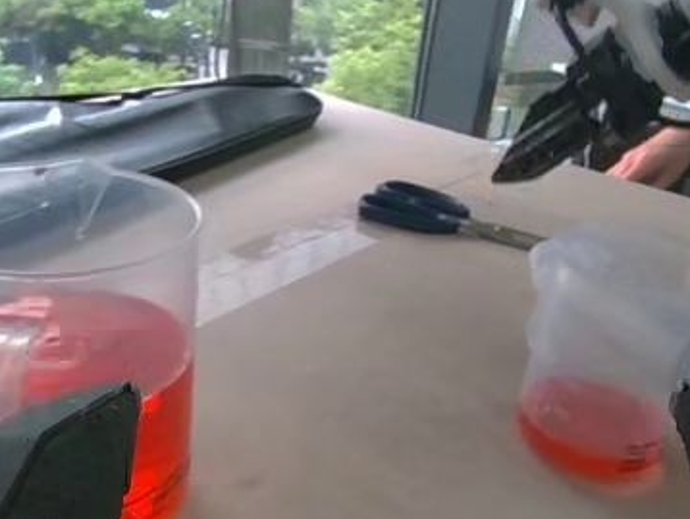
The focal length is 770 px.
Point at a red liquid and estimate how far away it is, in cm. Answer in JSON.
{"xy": [592, 429], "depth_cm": 29.0}
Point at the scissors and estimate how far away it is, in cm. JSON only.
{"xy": [403, 205], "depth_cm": 50.2}
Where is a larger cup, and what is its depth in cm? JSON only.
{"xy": [43, 278], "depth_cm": 18.3}
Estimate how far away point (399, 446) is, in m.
0.299
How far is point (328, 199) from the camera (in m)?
0.535
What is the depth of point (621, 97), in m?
0.417
